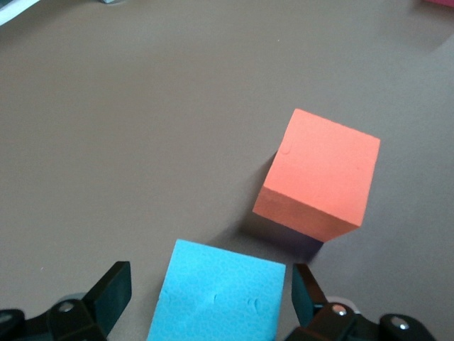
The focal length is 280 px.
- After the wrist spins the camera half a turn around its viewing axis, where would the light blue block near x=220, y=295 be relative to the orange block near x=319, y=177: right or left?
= right
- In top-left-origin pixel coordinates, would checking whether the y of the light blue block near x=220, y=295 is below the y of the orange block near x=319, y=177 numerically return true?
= no
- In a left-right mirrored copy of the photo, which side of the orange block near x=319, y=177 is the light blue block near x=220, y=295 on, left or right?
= right
